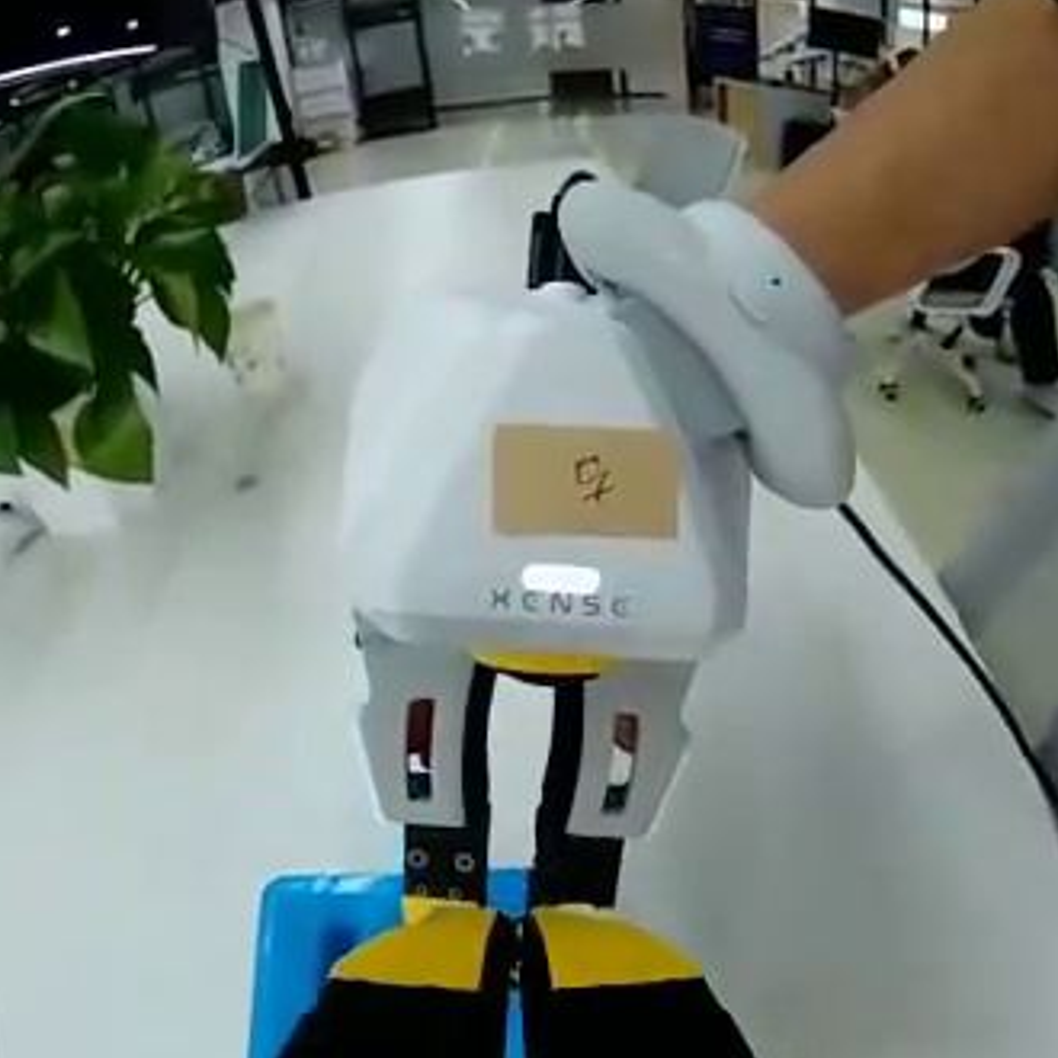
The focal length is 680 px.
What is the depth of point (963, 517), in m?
1.39
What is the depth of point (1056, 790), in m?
0.29
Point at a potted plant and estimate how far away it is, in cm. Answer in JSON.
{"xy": [24, 363], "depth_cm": 33.2}
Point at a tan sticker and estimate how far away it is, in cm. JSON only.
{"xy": [565, 482], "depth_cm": 9.0}
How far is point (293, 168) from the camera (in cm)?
133.5
